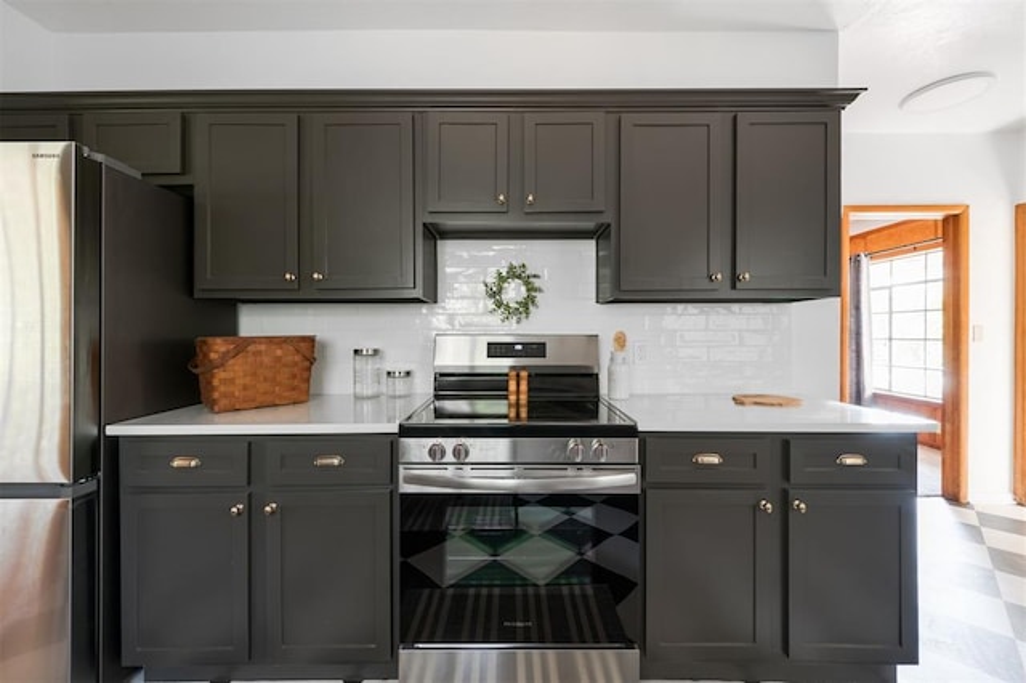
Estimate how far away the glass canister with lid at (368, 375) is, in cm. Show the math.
Edge pixels: (367, 347), (367, 398)
Actual size ≈ 24.7 cm
Size in pixels = 398 − 347 = 51 px
Focal length ≈ 480 px
Distance from the camera = focal length × actual size ÷ size in pixels = 480 × 24.7 ÷ 51 = 232.5 cm
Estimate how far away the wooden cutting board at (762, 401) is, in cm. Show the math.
Edge pixels: (732, 399), (801, 401)
Actual size ≈ 31.5 cm
Size in pixels = √((801 − 732)² + (401 − 399)²) = 69 px
Distance from the camera = focal length × actual size ÷ size in pixels = 480 × 31.5 ÷ 69 = 219.1 cm
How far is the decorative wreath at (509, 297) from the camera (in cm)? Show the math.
Edge pixels: (514, 262), (514, 324)
Actual size ≈ 31.3 cm
Size in pixels = 324 − 262 = 62 px
Distance from the camera = focal length × actual size ÷ size in pixels = 480 × 31.3 ÷ 62 = 242.3 cm
